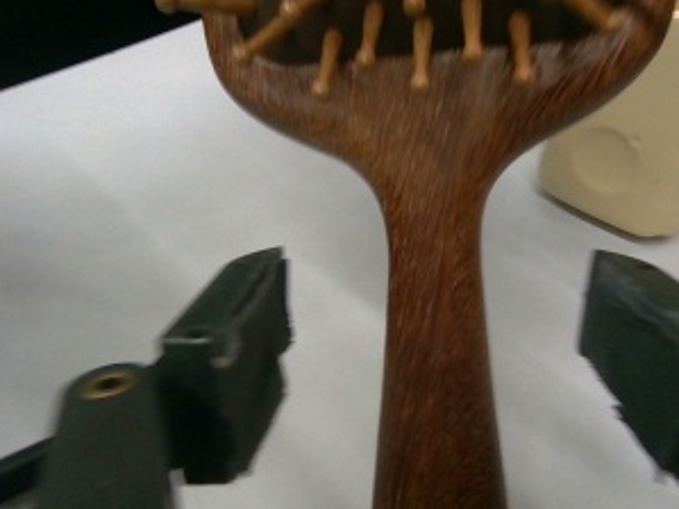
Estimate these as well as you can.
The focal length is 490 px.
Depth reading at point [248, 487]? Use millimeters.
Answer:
183 mm
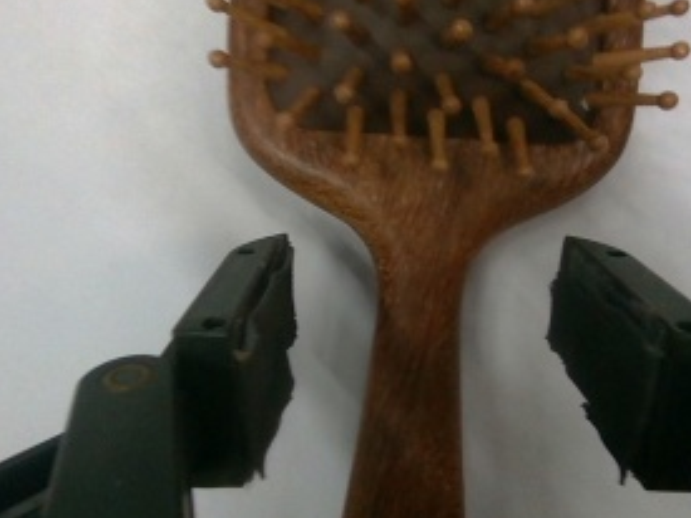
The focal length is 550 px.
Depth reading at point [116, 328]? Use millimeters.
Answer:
126 mm
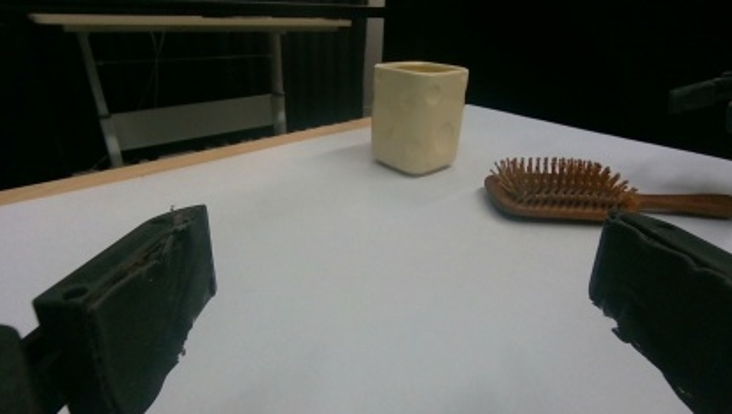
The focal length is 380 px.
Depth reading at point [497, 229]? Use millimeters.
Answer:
325 mm
